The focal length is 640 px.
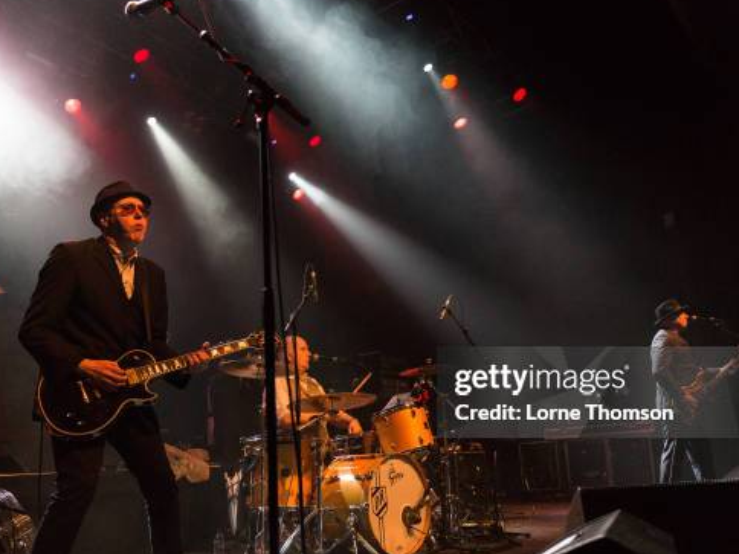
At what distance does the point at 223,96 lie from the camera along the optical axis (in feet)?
25.9

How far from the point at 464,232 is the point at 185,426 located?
6.52 metres

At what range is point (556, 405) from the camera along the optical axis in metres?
11.5

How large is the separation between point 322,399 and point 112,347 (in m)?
2.17

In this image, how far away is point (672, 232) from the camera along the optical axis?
11.2 m

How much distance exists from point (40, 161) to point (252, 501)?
454cm

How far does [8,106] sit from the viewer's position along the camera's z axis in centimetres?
677

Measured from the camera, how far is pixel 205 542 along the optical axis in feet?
21.7

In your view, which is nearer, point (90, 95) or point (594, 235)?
point (90, 95)

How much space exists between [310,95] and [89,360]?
242 inches

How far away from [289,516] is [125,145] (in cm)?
494

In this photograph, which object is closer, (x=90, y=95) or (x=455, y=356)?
(x=90, y=95)

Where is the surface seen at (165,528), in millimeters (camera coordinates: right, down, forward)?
(-1033, 1277, 3186)

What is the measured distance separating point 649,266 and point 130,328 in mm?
10348

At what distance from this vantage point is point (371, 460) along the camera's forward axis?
5.28 meters

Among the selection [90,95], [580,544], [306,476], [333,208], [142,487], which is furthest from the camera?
[333,208]

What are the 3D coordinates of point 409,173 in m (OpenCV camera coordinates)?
(0.70, -1.79, 11.07)

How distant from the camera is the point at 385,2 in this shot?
25.1 ft

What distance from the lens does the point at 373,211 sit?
10.7 m

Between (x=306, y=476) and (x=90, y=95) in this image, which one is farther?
(x=90, y=95)

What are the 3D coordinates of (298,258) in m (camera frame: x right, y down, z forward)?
(-1.10, -0.28, 9.86)

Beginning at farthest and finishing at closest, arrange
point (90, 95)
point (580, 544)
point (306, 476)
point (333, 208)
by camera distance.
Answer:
point (333, 208)
point (90, 95)
point (306, 476)
point (580, 544)

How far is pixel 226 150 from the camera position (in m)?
8.69
